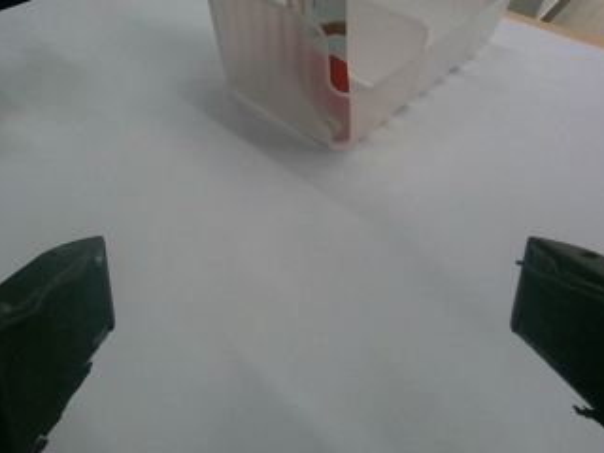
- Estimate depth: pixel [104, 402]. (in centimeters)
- 18 cm.
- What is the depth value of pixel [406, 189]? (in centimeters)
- 27 cm.
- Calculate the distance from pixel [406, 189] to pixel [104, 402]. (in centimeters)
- 21 cm.
